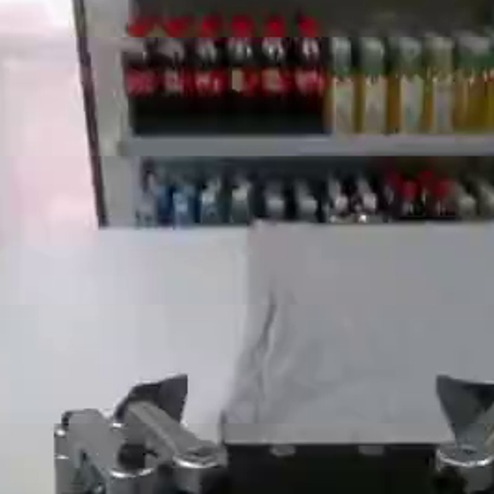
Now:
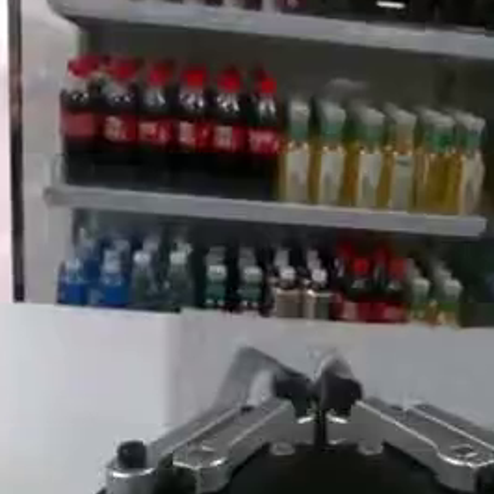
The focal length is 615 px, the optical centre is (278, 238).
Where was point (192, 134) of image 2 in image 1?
[243, 80]
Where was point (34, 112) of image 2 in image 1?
[101, 74]
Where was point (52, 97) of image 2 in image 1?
[115, 59]
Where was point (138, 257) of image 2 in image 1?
[204, 197]
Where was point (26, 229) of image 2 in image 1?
[105, 182]
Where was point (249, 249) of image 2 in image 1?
[304, 182]
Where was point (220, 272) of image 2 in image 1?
[278, 204]
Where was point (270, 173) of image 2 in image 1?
[318, 110]
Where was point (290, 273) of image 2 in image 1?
[343, 201]
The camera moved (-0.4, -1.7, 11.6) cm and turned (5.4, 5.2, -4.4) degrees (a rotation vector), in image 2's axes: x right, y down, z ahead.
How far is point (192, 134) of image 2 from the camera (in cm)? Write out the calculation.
Same point in image 1: (243, 80)
Lens distortion: small
Corrected for the turn = (243, 80) rotated by (-5.4, -5.2, 4.4) degrees = (198, 135)
Shift in x = 198 - 192 = 6 px, too small to triangulate
Estimated depth ≈ 119.7 cm
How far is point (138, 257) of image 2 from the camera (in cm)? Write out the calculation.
Same point in image 1: (204, 197)
Lens distortion: small
Corrected for the turn = (204, 197) rotated by (-5.4, -5.2, 4.4) degrees = (148, 247)
Shift in x = 148 - 138 = 10 px
Pixels from centre = 148 - 278 = -130 px
Depth = (focal length * move right - pixels from centre * move ahead) / shift = (615 * (-0.4) - (-130) * 11.6) / 10 = (-246 - (-1508)) / 10 = 1262 / 10 = 126.2 cm
